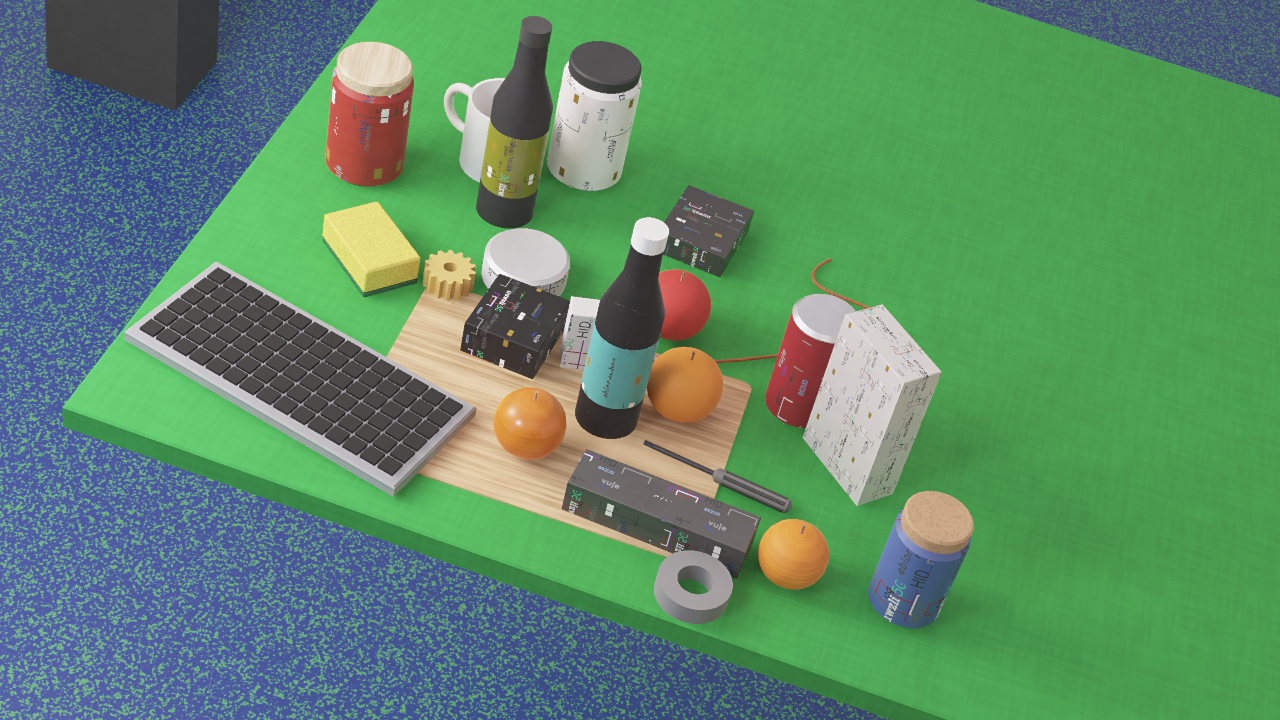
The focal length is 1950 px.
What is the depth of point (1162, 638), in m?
1.759
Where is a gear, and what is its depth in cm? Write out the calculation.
Position in the image: (449, 275)
Endpoints: (424, 271), (473, 279)
Apparent size = sqrt((473 - 424)**2 + (279 - 271)**2) = 50 px
Actual size ~ 4.7 cm
Distance from the camera = focal length * actual size / apparent size = 1950 * 4.7 / 50 = 183.3 cm
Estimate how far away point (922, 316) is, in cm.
202.3
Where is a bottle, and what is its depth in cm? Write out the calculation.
Position in the image: (625, 339)
Endpoints: (595, 319), (659, 335)
Apparent size = sqrt((659 - 595)**2 + (335 - 319)**2) = 66 px
Actual size ~ 5.9 cm
Distance from the camera = focal length * actual size / apparent size = 1950 * 5.9 / 66 = 174.3 cm
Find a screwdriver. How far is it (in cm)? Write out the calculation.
Position in the image: (734, 482)
Endpoints: (644, 442), (790, 508)
Apparent size = sqrt((790 - 644)**2 + (508 - 442)**2) = 160 px
Actual size ~ 14.8 cm
Distance from the camera = focal length * actual size / apparent size = 1950 * 14.8 / 160 = 180.4 cm
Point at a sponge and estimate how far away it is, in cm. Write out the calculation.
Position in the image: (370, 249)
Endpoints: (343, 268), (397, 229)
Apparent size = sqrt((397 - 343)**2 + (268 - 229)**2) = 67 px
Actual size ~ 6.6 cm
Distance from the camera = focal length * actual size / apparent size = 1950 * 6.6 / 67 = 192.1 cm
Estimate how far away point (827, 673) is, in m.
1.659
